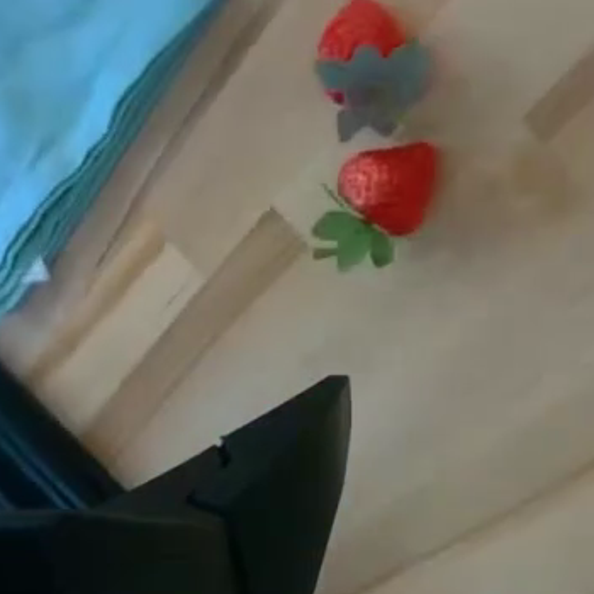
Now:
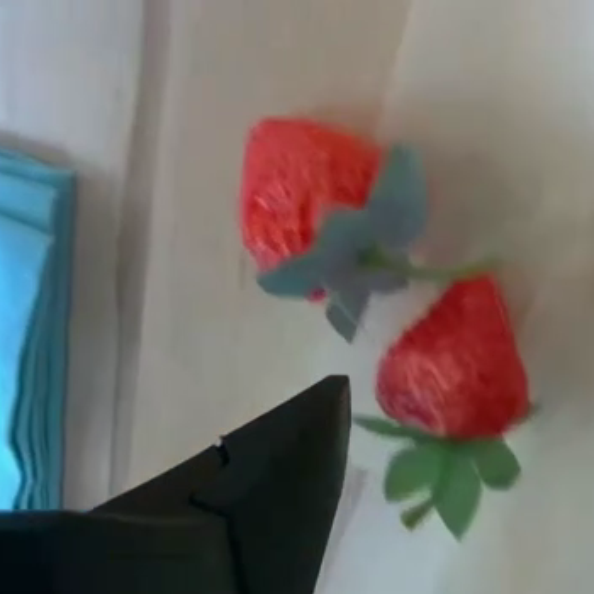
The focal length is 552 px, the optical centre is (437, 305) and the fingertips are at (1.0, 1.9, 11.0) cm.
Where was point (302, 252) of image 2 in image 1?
[343, 63]
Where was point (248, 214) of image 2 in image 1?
[328, 32]
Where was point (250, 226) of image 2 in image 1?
[326, 35]
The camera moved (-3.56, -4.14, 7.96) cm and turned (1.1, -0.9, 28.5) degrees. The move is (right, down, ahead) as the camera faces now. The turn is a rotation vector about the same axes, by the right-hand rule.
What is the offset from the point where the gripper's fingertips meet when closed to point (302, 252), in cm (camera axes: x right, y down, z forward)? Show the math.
Match in image 1: (343, 63)
Lens distortion: small
With the camera's turn undone = (343, 63) rotated by (-1.1, 0.9, -28.5) degrees = (252, 147)
Parallax in y = 147 - 252 = -105 px
Pixels from centre = 147 - 305 = -158 px
Depth = (focal length * move down - pixels from centre * move ahead) / parallax = (552 * (-4.14) - (-158) * 7.96) / (-105) = (-2285.28 - (-1257.68)) / (-105) = -1027.6 / (-105) = 9.8 cm
Right of the camera = (x - centre x) * depth / focal length = (302 - 437) * 9.8 / 552 = -2.4 cm
Down from the camera = (y - centre y) * depth / focal length = (252 - 305) * 9.8 / 552 = -0.9 cm
Offset = (right, down, depth) - fingertips = (-2.4, -0.9, 9.8) - (1.0, 1.9, 11.0) = (-3.4, -2.8, -1.2) cm
Would closing now pinch that exact spot? no
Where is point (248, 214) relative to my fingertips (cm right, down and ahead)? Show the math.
Match in image 1: (328, 32)
Lens distortion: small
With the camera's turn undone = (328, 32) rotated by (-1.1, 0.9, -28.5) degrees = (225, 127)
Parallax in y = 127 - 214 = -87 px
Pixels from centre = 127 - 305 = -178 px
Depth = (focal length * move down - pixels from centre * move ahead) / parallax = (552 * (-4.14) - (-178) * 7.96) / (-87) = (-2285.28 - (-1416.88)) / (-87) = -868.4 / (-87) = 10.0 cm
Right of the camera = (x - centre x) * depth / focal length = (248 - 437) * 10.0 / 552 = -3.4 cm
Down from the camera = (y - centre y) * depth / focal length = (214 - 305) * 10.0 / 552 = -1.6 cm
Offset = (right, down, depth) - fingertips = (-3.4, -1.6, 10.0) - (1.0, 1.9, 11.0) = (-4.4, -3.5, -1.0) cm
Would closing now pinch that exact spot? no
